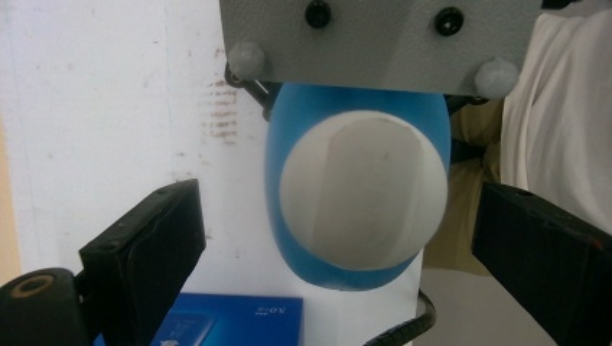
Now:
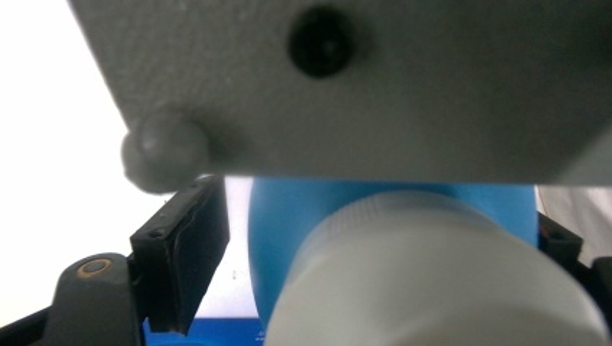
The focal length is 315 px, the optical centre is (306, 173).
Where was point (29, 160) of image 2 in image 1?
[50, 135]
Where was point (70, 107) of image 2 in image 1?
[91, 87]
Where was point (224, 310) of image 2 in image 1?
[224, 286]
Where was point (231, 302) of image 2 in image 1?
[233, 278]
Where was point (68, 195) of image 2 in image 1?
[83, 170]
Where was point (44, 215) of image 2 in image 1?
[59, 187]
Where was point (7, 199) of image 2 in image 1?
[26, 170]
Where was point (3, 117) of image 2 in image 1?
[29, 93]
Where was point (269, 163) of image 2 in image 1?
moved
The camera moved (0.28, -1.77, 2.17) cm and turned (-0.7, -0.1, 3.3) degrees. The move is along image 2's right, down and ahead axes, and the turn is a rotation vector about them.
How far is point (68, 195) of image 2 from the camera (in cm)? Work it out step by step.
Same point in image 1: (83, 170)
Lens distortion: small
Corrected for the turn = (83, 170) rotated by (0.7, 0.1, -3.3) degrees = (84, 179)
Disparity in x = 84 - 68 = 16 px
Pixels from centre = 84 - 306 = -222 px
Depth = (focal length * move right - pixels from centre * move ahead) / disparity = (315 * 0.28 - (-222) * 2.17) / 16 = (88.2 - (-481.74)) / 16 = 569.94 / 16 = 35.6 cm
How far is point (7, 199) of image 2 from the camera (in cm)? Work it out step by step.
Same point in image 1: (26, 170)
Lens distortion: small
Corrected for the turn = (26, 170) rotated by (0.7, 0.1, -3.3) degrees = (27, 182)
Disparity in x = 27 - 7 = 20 px
Pixels from centre = 27 - 306 = -279 px
Depth = (focal length * move right - pixels from centre * move ahead) / disparity = (315 * 0.28 - (-279) * 2.17) / 20 = (88.2 - (-605.43)) / 20 = 693.63 / 20 = 34.7 cm
